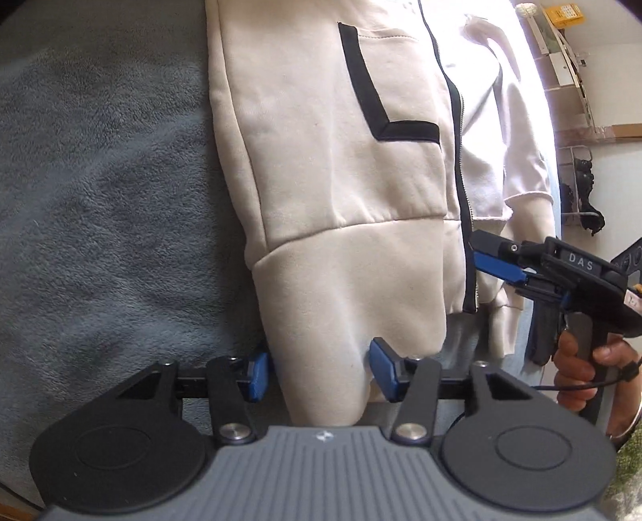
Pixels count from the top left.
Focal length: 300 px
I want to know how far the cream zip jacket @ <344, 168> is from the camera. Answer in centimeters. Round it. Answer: 14 cm
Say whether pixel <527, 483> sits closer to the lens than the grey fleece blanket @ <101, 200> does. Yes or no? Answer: Yes
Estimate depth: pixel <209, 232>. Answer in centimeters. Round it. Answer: 12 cm
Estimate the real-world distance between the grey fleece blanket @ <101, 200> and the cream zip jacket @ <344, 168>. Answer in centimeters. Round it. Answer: 11 cm
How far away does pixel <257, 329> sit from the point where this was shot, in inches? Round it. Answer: 5 in
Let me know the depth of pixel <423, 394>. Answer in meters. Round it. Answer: 0.08 m
